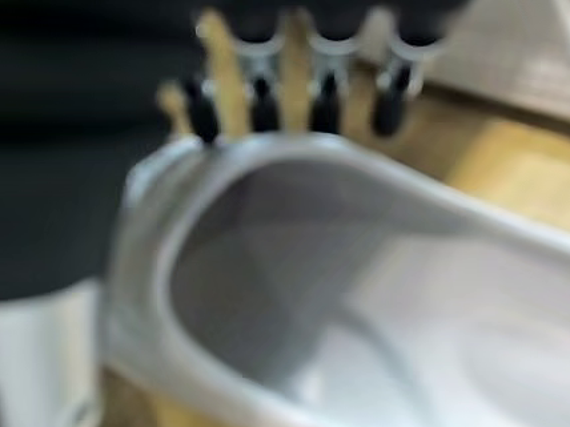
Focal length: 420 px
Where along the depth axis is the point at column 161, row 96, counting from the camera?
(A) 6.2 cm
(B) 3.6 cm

A

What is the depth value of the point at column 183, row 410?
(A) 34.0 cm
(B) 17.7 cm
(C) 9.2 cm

B

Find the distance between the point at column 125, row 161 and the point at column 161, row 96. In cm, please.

1.1 cm.

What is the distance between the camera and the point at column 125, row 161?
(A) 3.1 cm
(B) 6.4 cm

B

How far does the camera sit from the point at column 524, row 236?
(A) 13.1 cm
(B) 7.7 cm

A

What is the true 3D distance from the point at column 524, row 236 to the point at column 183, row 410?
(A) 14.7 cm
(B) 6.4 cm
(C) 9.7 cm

A

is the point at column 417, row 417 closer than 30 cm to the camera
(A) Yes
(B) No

A

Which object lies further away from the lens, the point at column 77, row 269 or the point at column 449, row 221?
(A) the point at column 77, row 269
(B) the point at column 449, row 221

B

